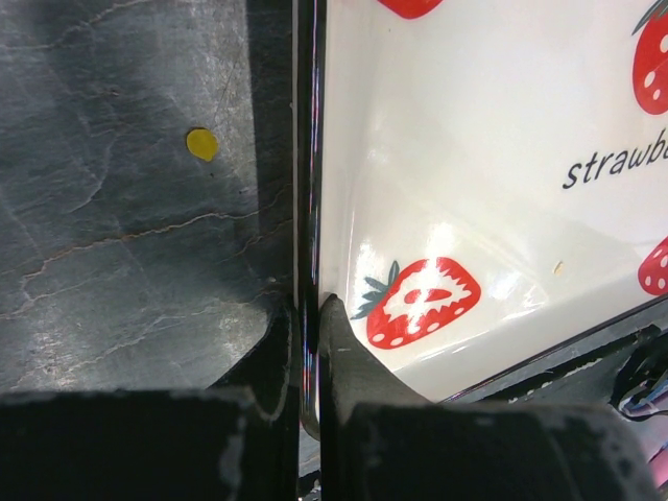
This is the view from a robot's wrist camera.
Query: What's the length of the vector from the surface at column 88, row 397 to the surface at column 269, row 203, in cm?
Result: 9.4 centimetres.
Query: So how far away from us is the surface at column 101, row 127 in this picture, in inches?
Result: 3.7 inches.
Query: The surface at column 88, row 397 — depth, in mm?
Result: 33 millimetres.
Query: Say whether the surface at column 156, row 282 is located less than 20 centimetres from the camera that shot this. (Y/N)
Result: Y.
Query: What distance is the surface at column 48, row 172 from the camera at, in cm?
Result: 9.3 centimetres.
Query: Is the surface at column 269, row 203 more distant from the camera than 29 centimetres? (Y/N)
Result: N.
